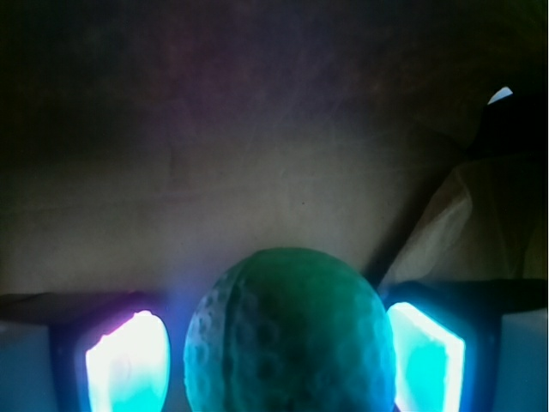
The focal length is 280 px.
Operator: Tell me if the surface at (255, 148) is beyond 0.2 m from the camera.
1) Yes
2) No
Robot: 2
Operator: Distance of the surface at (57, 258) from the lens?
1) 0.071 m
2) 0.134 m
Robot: 1
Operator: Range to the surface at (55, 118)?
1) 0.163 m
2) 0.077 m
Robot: 2
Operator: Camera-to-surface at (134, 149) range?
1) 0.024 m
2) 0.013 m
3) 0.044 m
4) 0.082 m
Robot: 4
